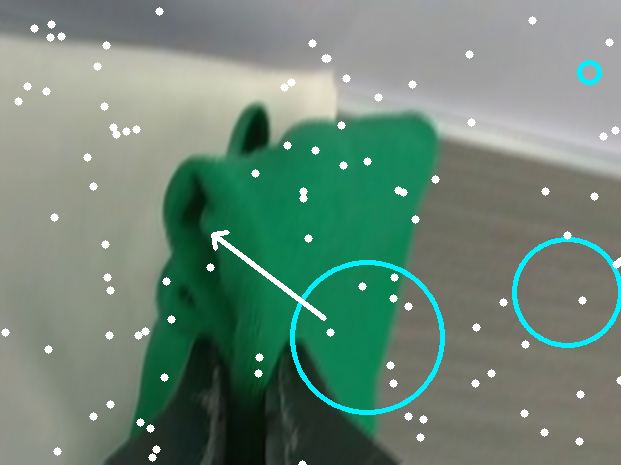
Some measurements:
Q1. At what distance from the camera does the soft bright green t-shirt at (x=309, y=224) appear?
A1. 16.7 centimeters

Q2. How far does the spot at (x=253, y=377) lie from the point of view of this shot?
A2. 11.6 centimeters

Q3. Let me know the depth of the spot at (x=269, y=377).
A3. 11.7 centimeters

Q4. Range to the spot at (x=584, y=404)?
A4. 47.9 centimeters

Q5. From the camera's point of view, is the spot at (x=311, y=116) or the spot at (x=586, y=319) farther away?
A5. the spot at (x=586, y=319)

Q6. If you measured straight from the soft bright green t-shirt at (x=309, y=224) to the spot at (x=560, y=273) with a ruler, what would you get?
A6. 35.6 centimeters

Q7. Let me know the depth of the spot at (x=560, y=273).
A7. 49.4 centimeters

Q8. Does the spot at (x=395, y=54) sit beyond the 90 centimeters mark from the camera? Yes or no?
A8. no

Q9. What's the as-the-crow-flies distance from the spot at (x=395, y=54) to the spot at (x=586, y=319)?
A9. 18.4 centimeters

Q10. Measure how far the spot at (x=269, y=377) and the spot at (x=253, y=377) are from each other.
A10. 0.2 centimeters

